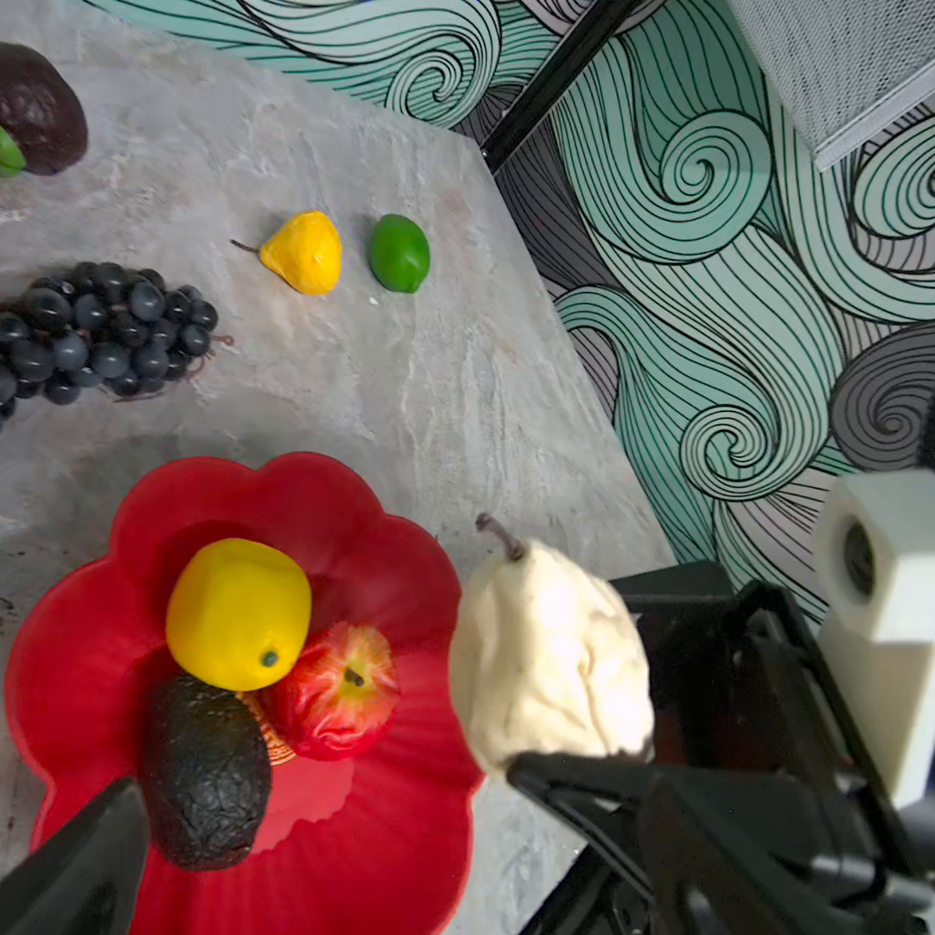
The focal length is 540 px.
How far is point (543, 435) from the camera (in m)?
0.57
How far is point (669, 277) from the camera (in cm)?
66.2
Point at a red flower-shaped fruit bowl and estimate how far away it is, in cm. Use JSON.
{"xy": [367, 835], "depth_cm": 29.7}
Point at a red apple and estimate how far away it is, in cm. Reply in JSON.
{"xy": [339, 692], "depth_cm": 26.4}
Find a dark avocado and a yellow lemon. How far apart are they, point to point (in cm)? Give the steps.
Dark avocado: pixel (206, 770), depth ≈ 22.9 cm
Yellow lemon: pixel (239, 612), depth ≈ 24.3 cm
Offset in the image plane ≈ 6.1 cm
Depth offset = 24.3 − 22.9 = 1.4 cm
Distance = √(offset in the image plane² + depth offset²) = √(6.1² + 1.4²) = 6.3 cm
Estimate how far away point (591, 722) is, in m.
0.16
